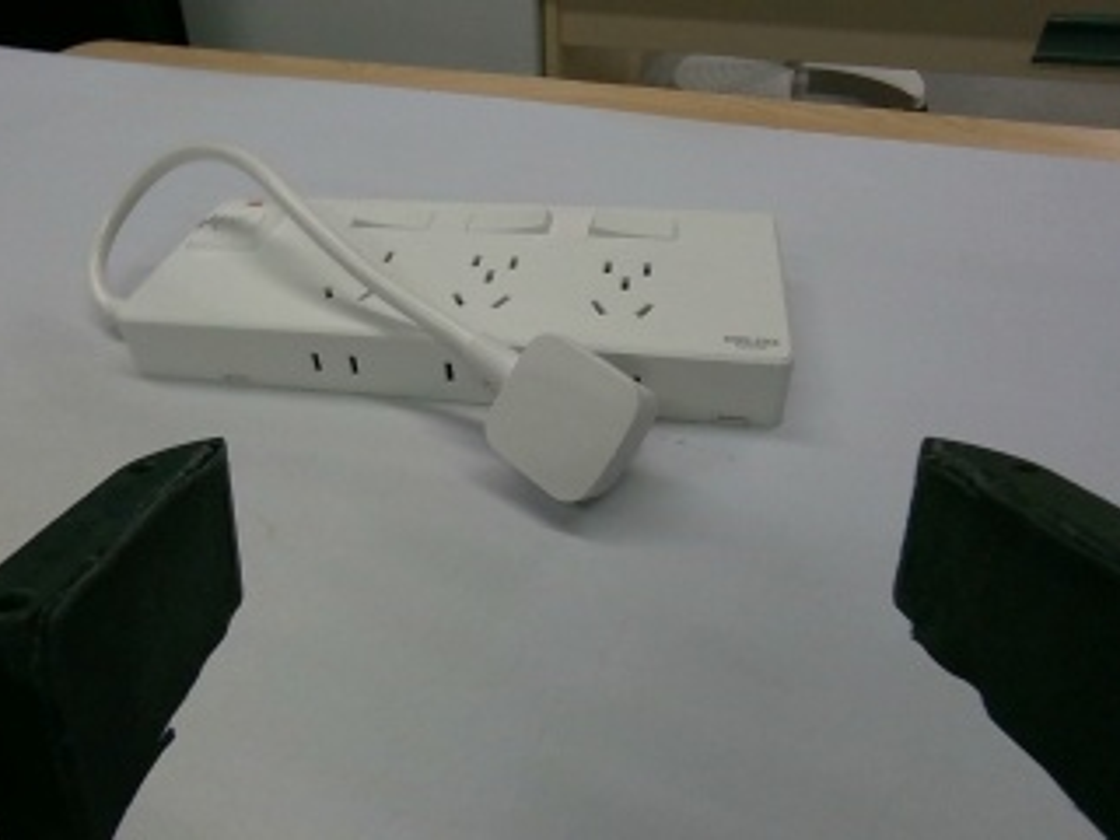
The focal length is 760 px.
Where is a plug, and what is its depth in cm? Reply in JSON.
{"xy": [568, 418], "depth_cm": 19.2}
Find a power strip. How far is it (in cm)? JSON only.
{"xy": [652, 285], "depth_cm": 23.8}
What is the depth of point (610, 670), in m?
0.169
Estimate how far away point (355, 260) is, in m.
0.224
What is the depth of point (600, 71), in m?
1.659
